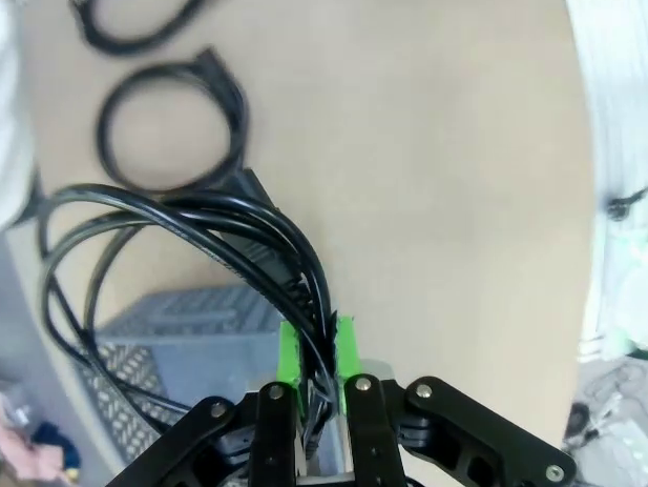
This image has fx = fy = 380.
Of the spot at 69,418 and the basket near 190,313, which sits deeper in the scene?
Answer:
spot at 69,418
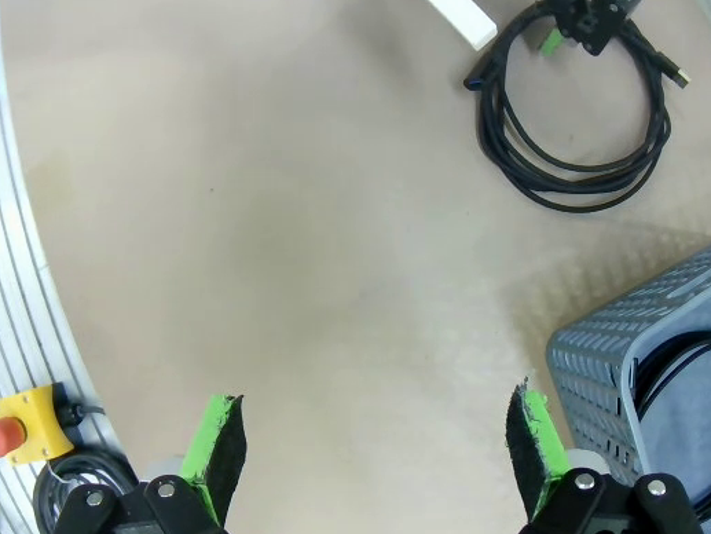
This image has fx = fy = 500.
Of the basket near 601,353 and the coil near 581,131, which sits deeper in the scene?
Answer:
coil
